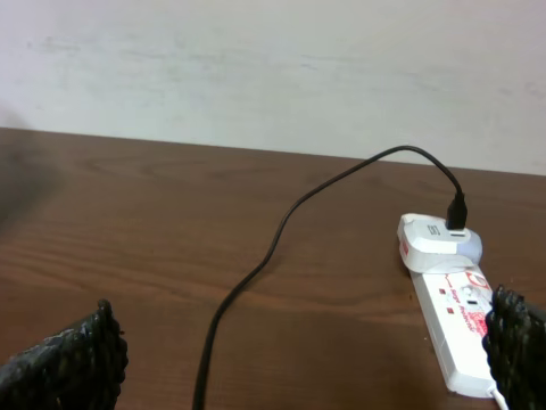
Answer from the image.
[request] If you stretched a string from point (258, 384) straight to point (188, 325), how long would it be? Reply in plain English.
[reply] Looks like 3.1 in.
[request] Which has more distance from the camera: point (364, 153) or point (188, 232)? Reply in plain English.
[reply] I think point (364, 153).
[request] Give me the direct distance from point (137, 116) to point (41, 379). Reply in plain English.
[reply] Roughly 24.1 in.
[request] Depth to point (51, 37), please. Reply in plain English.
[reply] Looks like 22.7 in.
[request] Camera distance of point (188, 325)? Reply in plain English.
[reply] I'd say 12.1 in.
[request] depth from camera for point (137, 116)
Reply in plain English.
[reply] That's 24.7 in.
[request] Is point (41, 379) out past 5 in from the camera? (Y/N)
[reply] N.
